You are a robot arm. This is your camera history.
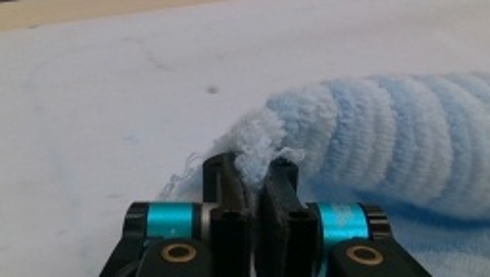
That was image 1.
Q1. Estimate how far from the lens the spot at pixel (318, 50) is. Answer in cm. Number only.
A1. 28.5

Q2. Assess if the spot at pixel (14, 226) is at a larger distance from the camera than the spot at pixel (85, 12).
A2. Nope.

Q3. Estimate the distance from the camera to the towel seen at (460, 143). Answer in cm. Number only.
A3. 14.6

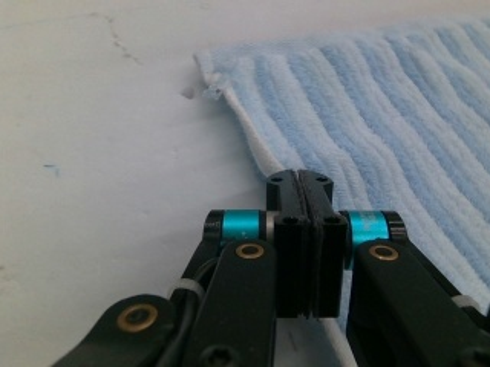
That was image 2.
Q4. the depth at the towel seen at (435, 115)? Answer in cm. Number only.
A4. 14.3

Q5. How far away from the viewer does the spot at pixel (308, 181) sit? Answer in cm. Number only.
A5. 9.1

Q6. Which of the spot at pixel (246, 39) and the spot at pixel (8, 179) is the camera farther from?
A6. spot at pixel (246, 39)

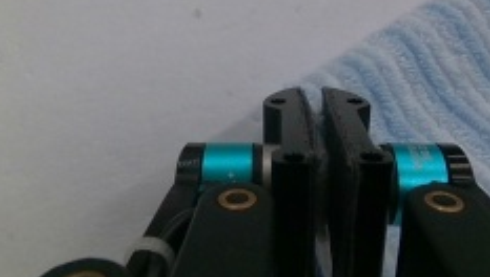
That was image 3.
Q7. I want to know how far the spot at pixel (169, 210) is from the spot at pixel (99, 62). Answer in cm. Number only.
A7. 6.7

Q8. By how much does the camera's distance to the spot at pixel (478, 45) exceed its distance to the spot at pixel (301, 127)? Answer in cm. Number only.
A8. 4.2

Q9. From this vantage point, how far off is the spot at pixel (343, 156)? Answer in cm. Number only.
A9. 8.1

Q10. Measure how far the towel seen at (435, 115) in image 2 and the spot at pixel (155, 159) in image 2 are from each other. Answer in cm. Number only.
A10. 12.1

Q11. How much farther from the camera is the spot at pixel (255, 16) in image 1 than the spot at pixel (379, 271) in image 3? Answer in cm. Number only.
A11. 22.4

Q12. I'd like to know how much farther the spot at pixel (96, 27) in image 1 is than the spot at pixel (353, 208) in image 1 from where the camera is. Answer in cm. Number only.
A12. 17.9

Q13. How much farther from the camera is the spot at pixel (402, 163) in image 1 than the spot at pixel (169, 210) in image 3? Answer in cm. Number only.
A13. 5.4

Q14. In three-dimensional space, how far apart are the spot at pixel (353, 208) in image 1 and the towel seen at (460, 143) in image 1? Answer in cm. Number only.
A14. 7.9

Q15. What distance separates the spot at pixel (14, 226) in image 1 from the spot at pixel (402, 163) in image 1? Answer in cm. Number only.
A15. 14.5

